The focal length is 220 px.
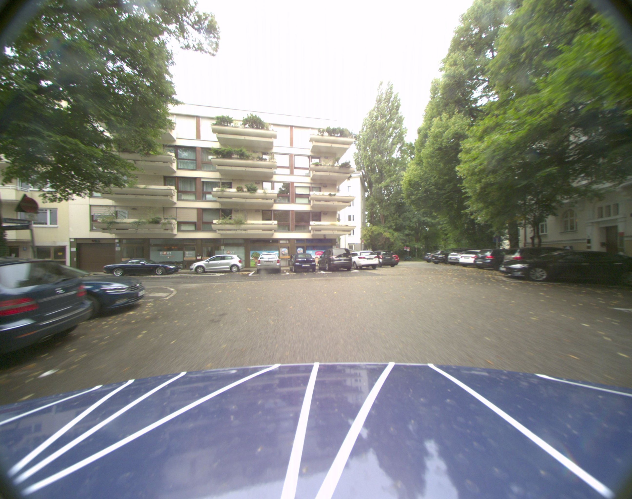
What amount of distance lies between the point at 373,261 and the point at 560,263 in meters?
9.59

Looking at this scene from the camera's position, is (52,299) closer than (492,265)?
Yes

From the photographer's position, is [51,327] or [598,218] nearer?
[51,327]

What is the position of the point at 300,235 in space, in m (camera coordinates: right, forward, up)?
(-1.65, 21.60, 1.60)

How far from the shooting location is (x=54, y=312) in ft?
12.0

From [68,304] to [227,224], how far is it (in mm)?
15532

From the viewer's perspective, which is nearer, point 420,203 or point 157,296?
point 157,296

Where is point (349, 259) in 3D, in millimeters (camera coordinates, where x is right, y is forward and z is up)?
(2377, 16325, -574)

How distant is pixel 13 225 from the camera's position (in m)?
8.04

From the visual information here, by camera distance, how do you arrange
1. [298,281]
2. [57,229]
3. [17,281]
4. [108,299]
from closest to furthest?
[17,281]
[108,299]
[298,281]
[57,229]

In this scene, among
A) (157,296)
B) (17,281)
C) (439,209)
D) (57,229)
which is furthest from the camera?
(439,209)

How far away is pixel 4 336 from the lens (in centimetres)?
290

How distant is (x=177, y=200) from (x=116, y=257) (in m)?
6.84

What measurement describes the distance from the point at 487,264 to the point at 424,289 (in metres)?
9.57

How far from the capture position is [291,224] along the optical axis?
70.6 ft

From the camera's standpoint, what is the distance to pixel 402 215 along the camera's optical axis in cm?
4446

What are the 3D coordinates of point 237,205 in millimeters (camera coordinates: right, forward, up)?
(-7321, 20448, 4281)

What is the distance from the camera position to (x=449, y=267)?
18.4 meters

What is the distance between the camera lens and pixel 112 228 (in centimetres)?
1708

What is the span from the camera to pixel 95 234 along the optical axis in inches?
720

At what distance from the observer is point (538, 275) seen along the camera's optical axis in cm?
989

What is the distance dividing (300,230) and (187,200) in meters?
10.7

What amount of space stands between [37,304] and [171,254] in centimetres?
1828
